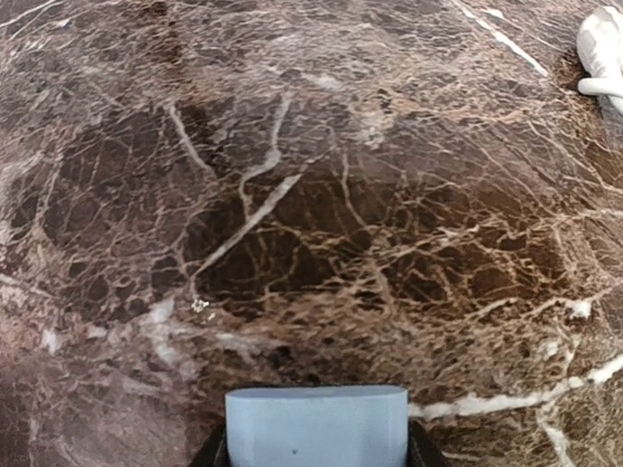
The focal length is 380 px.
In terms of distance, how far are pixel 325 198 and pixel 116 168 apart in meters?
0.07

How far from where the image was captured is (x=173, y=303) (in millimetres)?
109

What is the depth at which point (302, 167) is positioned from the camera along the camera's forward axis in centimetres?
12.3

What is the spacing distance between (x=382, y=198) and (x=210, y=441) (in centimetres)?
8.6

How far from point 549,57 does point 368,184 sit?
11.7 cm

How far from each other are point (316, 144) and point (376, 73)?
4.0 centimetres

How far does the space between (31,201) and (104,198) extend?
1.41 inches

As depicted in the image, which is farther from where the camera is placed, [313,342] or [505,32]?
[505,32]

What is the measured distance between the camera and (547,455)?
92mm

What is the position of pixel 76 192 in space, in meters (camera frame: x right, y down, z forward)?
(-0.086, -0.015, 0.121)

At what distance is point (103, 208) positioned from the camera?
11.9cm

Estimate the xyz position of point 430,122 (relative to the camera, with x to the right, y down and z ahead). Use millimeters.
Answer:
(42, -40, 129)

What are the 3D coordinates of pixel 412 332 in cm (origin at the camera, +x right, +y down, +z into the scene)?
(2.9, 2.9, 10.6)

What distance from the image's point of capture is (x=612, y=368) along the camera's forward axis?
99 millimetres

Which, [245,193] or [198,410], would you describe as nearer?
[198,410]

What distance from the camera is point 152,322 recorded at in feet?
0.35

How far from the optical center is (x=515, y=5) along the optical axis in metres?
0.15

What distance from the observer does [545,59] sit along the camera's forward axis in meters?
0.14

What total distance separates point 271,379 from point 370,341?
30 millimetres

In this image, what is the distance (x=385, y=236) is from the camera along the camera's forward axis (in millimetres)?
115

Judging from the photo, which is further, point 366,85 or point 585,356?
point 366,85
